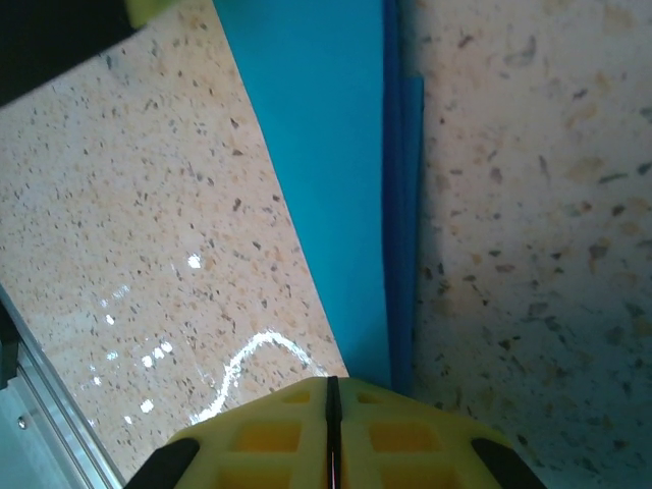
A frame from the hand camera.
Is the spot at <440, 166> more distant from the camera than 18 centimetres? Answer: No
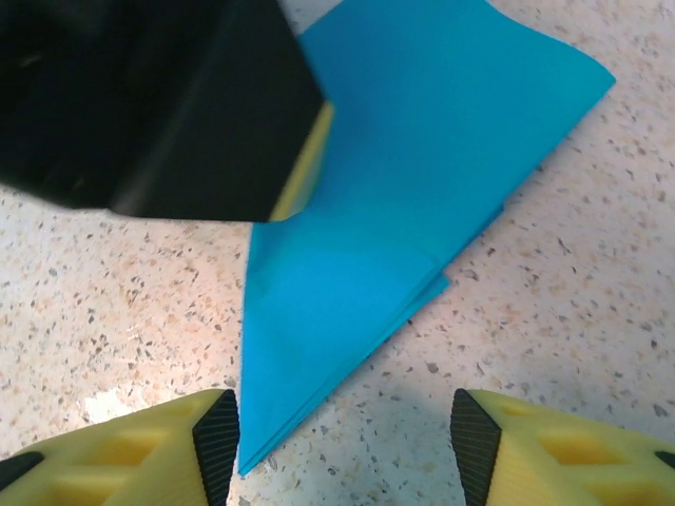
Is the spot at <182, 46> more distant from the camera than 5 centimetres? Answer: Yes
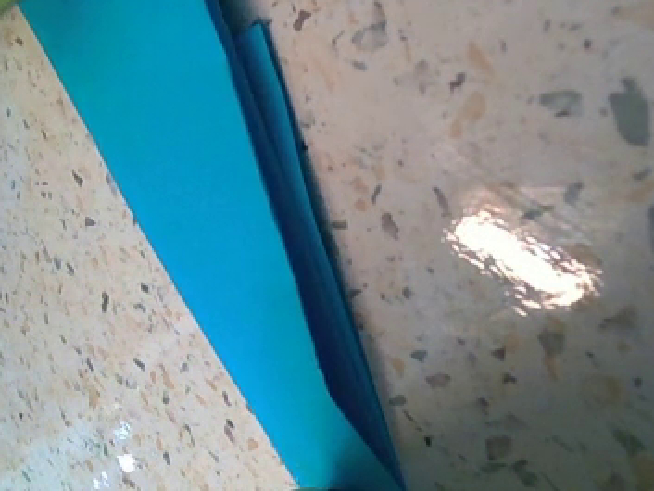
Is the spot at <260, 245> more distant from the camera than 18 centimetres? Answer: No
